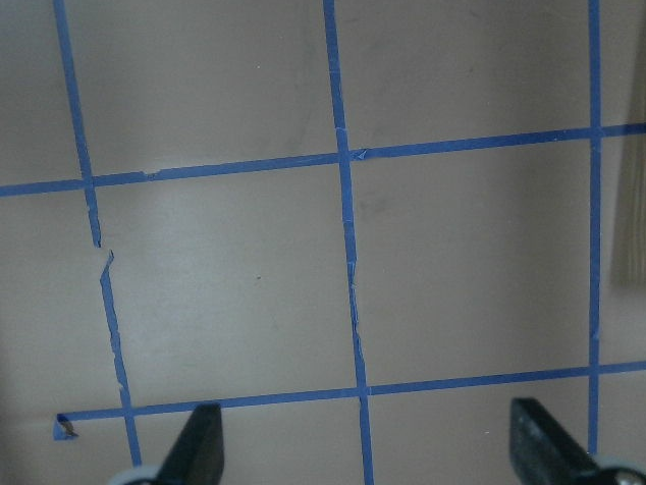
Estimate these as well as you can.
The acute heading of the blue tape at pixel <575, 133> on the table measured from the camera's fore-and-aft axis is 80 degrees.
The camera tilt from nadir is 11 degrees.
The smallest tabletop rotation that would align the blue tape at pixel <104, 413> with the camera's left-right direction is 5 degrees.
